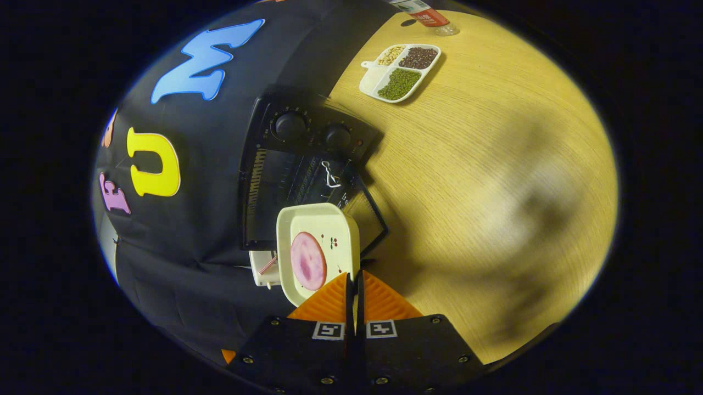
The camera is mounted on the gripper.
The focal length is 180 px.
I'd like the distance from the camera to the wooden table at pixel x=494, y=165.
11.8 centimeters
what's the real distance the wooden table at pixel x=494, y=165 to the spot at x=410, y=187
10.1 centimeters
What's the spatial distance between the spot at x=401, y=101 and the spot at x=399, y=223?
19.1 centimeters
